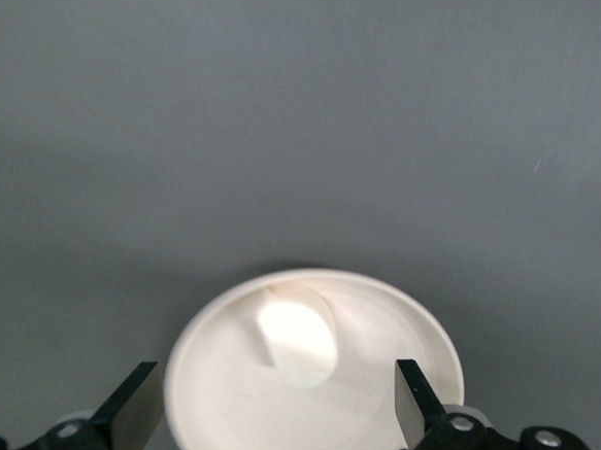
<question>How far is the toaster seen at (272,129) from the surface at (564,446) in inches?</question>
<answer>Not in frame.</answer>
